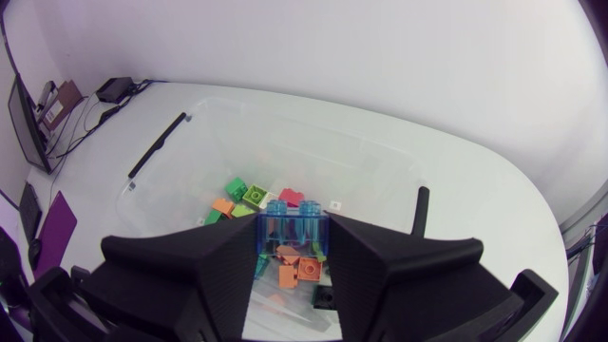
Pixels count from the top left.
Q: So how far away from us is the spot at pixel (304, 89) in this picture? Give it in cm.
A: 53.4 centimeters
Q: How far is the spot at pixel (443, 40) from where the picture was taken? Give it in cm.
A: 30.3 centimeters
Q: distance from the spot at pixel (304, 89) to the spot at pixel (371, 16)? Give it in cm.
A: 25.6 centimeters
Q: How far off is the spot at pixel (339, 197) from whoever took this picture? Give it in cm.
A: 29.1 centimeters
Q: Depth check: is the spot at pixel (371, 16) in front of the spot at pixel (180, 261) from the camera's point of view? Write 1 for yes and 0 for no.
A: 0
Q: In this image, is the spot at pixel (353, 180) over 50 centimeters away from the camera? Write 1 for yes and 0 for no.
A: 0
